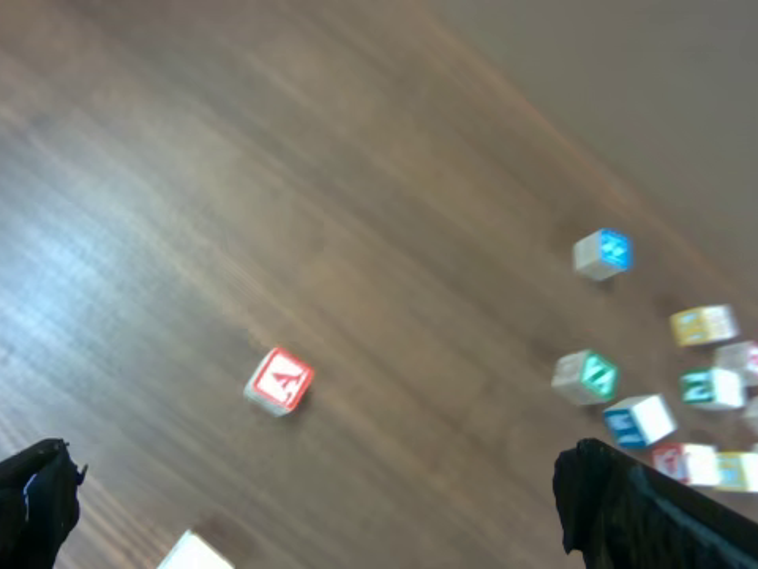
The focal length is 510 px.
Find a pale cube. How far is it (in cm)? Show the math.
Pixel: (637, 418)
Endpoints: (613, 434), (667, 407)
Apparent size = √((667 − 613)² + (434 − 407)²) = 60 px
Physical size ≈ 4.5 cm
Distance from the camera = focal length × physical size / apparent size = 510 × 4.5 / 60 = 38.2 cm
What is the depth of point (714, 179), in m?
0.47
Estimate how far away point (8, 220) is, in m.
0.32
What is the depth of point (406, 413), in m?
0.36
